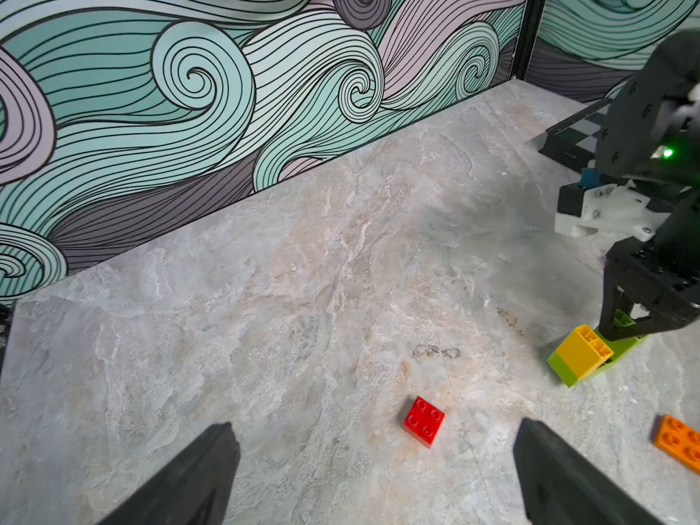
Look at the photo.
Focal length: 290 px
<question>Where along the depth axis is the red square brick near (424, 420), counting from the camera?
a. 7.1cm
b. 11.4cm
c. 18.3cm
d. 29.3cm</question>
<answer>d. 29.3cm</answer>
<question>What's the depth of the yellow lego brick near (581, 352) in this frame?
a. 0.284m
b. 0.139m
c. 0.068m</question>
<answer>a. 0.284m</answer>
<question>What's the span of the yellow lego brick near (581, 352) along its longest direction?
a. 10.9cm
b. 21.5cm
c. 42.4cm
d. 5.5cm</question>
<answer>d. 5.5cm</answer>
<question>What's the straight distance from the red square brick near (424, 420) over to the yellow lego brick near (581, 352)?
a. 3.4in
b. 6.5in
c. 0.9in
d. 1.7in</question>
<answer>b. 6.5in</answer>
